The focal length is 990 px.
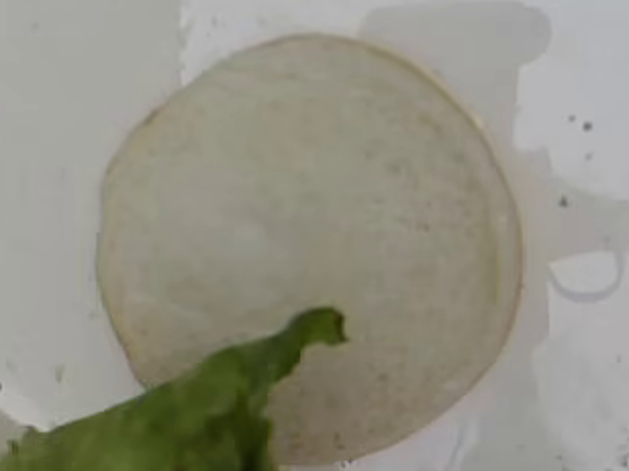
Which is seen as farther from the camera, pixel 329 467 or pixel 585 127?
pixel 329 467

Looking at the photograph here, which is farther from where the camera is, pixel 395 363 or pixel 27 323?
pixel 27 323

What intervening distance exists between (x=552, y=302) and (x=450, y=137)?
4.7 centimetres

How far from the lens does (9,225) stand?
0.798 ft

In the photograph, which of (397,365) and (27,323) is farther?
(27,323)

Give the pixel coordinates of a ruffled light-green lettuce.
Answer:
(176, 455)

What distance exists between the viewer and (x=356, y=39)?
22.5cm

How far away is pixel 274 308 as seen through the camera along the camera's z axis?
22.3 centimetres

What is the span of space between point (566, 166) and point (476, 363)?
4.8 centimetres

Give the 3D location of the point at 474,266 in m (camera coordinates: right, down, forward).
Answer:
(0.034, 0.007, 0.217)

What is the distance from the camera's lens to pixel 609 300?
0.229 meters

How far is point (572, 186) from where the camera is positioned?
0.225 meters

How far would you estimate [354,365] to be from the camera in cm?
22.3

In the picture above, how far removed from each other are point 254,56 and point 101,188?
0.150 feet

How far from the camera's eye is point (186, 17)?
22.9 cm

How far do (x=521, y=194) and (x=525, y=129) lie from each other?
0.047ft

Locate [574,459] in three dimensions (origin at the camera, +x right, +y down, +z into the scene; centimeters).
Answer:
(6.1, 5.3, 23.6)

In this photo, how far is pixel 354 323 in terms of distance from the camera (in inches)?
8.73
